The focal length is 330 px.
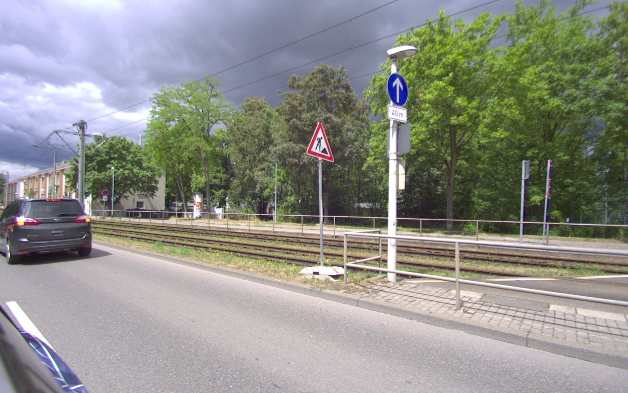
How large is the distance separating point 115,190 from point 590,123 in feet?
176

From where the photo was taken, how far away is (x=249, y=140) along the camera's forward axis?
36.6 meters

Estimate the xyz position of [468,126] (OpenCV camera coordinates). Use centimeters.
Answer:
(851, -355, 1741)

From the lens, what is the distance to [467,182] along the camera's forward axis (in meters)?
35.7

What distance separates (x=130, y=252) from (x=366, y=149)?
671 inches

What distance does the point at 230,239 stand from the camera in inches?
597

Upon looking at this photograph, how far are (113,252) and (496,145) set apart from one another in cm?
1712

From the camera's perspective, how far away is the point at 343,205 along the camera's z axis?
29.6 m

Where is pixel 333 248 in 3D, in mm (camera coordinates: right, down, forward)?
(850, 1844, 11618)

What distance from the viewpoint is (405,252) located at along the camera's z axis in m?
10.5

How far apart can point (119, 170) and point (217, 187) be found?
1428 centimetres

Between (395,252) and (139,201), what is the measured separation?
5551 cm

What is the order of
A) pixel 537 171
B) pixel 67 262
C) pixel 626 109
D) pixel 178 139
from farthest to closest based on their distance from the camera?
1. pixel 178 139
2. pixel 537 171
3. pixel 626 109
4. pixel 67 262

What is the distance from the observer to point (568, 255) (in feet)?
32.5

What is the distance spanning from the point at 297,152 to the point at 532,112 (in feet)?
49.7

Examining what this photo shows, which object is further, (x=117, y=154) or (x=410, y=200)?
(x=117, y=154)

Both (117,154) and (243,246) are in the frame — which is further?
(117,154)

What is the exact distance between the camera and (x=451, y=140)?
23205 millimetres

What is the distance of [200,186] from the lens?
4907 centimetres

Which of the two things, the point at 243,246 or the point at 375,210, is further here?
the point at 375,210

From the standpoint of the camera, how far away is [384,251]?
35.4 ft

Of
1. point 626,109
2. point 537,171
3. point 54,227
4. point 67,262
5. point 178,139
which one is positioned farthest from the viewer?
point 178,139

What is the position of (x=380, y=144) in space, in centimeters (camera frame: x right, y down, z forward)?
(411, -282, 1875)
